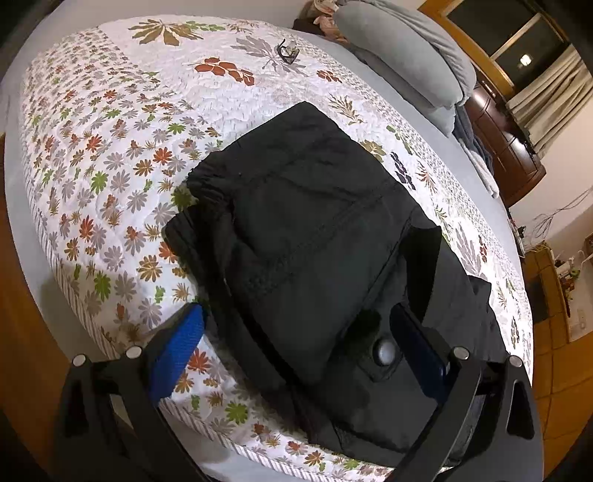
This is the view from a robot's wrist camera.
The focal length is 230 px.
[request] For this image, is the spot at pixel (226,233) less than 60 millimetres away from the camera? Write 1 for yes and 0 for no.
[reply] 0
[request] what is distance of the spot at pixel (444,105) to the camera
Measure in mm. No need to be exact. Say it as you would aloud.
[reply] Seven hundred ninety-eight millimetres
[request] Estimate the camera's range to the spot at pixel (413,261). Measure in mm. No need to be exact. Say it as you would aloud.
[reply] One hundred fifty-three millimetres
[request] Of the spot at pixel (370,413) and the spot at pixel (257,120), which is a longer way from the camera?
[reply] The spot at pixel (257,120)
